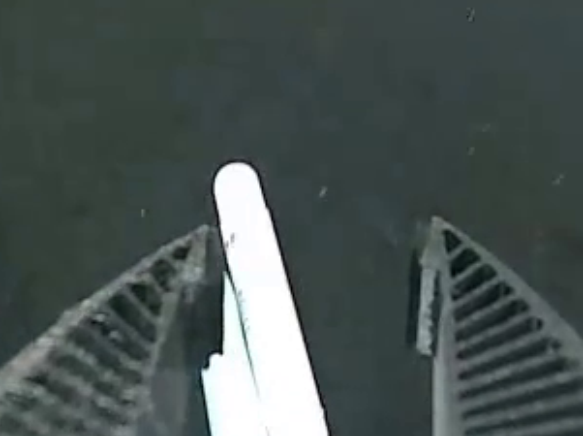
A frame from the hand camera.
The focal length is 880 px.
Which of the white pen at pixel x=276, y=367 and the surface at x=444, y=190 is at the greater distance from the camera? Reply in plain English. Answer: The surface at x=444, y=190 is the more distant one.
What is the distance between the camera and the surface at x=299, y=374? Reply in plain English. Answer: 13.5 centimeters or so.
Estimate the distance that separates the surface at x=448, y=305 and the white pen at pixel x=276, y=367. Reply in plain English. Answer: It's about 3.5 centimeters.
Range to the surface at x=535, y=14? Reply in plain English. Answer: It's about 28.8 centimeters away.
